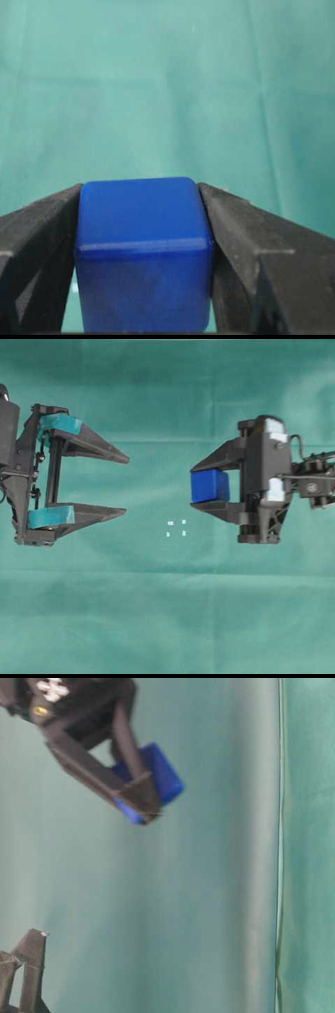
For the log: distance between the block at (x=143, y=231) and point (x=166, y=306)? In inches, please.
roughly 0.9 inches
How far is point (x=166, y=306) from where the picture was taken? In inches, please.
roughly 5.1 inches
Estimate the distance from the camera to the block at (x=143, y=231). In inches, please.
roughly 4.9 inches
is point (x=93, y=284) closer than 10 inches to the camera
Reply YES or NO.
YES
